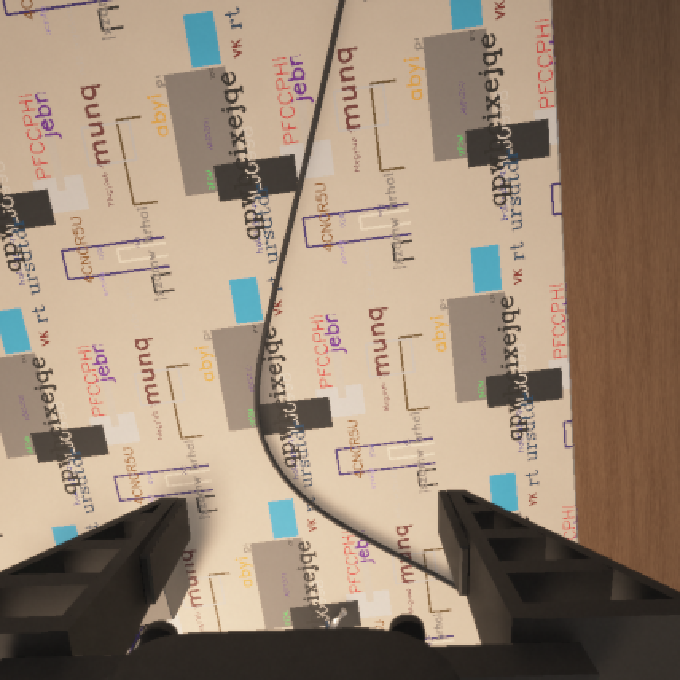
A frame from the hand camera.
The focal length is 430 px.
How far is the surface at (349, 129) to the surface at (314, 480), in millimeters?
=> 223 mm.
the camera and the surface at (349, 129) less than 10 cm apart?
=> Nope.
